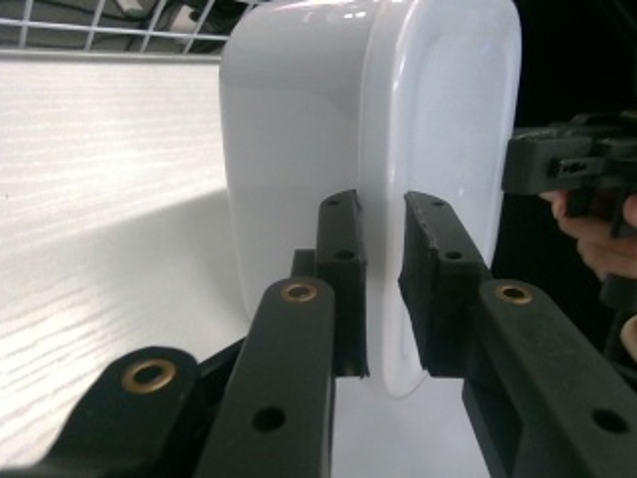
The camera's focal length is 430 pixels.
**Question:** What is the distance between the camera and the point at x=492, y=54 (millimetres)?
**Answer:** The estimated depth of the point at x=492, y=54 from the camera is 169 millimetres.

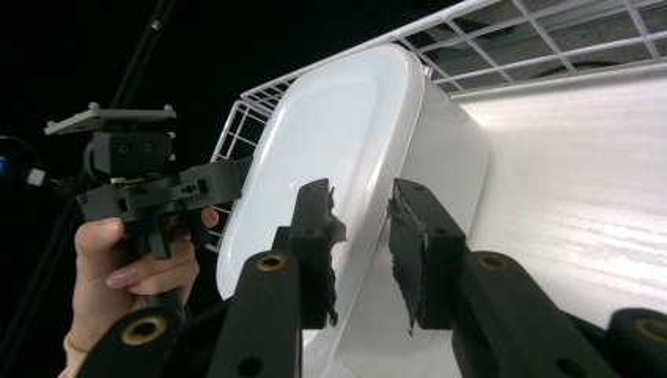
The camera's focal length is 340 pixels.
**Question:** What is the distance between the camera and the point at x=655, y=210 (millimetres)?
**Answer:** The estimated depth of the point at x=655, y=210 from the camera is 109 millimetres.

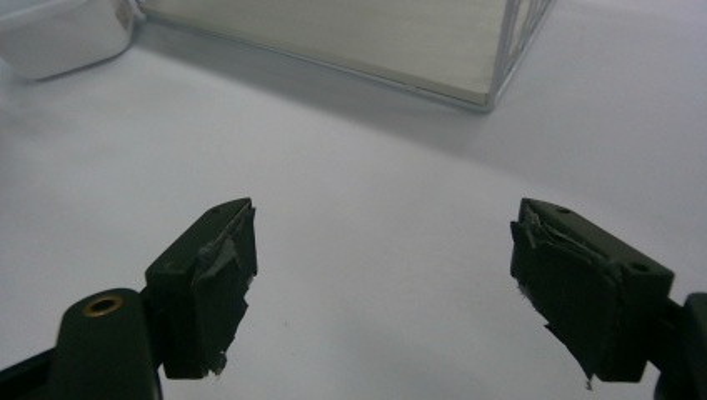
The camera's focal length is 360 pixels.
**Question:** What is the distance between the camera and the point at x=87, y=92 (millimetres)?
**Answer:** The estimated depth of the point at x=87, y=92 from the camera is 336 millimetres.

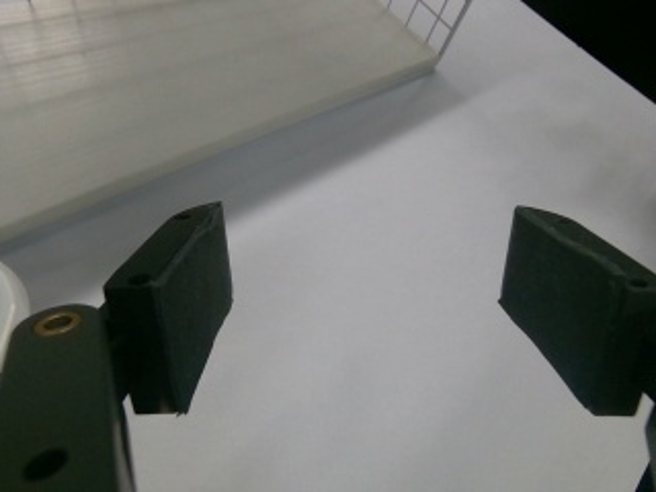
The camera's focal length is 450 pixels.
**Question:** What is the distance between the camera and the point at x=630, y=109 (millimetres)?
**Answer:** The estimated depth of the point at x=630, y=109 from the camera is 460 millimetres.

